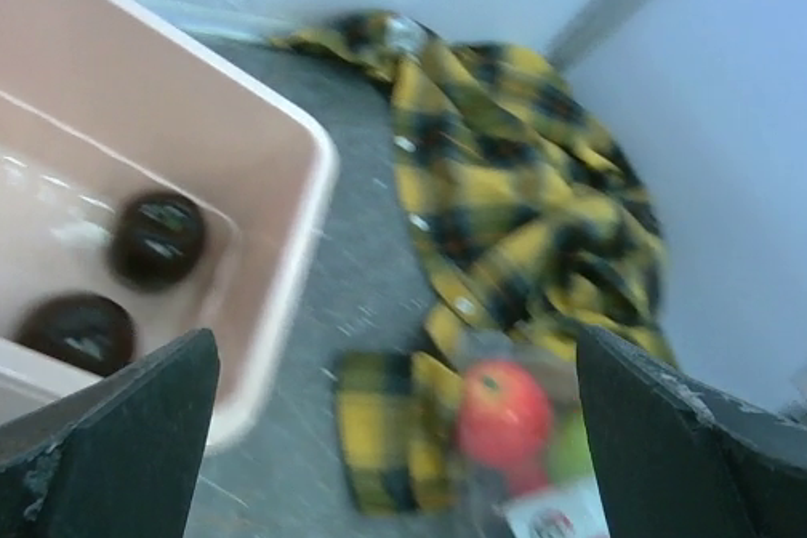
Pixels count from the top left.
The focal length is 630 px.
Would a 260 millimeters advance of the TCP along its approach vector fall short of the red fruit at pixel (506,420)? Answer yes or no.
no
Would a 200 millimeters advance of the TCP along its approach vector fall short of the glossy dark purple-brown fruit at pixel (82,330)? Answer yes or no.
no
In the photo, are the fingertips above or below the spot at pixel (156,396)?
above
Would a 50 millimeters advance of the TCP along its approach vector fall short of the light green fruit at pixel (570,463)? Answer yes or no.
yes
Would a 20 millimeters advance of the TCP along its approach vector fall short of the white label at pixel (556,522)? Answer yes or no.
yes
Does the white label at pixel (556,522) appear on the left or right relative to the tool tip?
right
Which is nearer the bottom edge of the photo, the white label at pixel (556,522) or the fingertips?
the white label at pixel (556,522)
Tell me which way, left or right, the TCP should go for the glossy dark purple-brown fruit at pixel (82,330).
left
